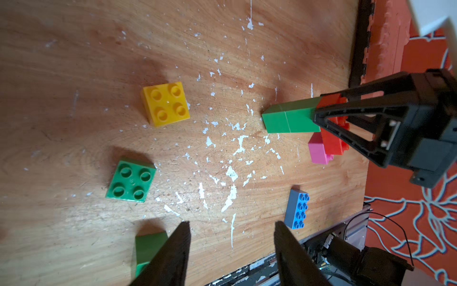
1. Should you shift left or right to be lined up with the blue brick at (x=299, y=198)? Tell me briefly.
Right.
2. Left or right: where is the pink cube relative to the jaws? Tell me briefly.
right
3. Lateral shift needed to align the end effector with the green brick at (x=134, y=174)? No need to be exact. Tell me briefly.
Approximately 88 mm left.
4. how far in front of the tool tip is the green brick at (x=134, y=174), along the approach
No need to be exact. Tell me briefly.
About 54 mm, forward only.
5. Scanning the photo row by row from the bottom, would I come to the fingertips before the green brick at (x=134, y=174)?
Yes.
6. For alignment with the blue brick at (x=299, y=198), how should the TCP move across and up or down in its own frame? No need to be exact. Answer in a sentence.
You'd move 123 mm right and 133 mm down.
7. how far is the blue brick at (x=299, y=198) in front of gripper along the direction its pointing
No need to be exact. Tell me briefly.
151 mm ahead.
